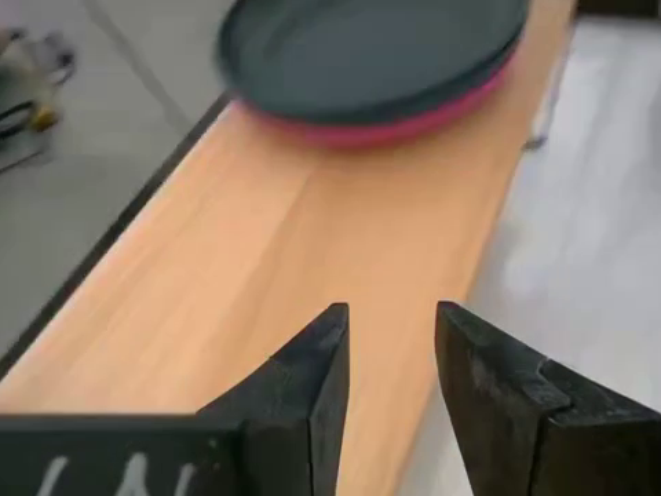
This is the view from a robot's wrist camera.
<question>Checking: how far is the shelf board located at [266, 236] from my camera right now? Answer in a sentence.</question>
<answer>Relative to the camera, the shelf board located at [266, 236] sits at a depth of 244 mm.</answer>
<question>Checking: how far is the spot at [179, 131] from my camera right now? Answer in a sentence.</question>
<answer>Relative to the camera, the spot at [179, 131] sits at a depth of 1876 mm.</answer>
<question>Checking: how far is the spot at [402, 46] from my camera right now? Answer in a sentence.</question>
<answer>Relative to the camera, the spot at [402, 46] sits at a depth of 259 mm.</answer>
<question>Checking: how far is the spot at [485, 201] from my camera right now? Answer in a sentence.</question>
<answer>Relative to the camera, the spot at [485, 201] sits at a depth of 226 mm.</answer>
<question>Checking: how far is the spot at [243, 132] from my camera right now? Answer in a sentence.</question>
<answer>Relative to the camera, the spot at [243, 132] sits at a depth of 294 mm.</answer>
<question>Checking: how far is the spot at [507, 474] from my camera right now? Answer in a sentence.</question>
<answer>Relative to the camera, the spot at [507, 474] sits at a depth of 67 mm.</answer>
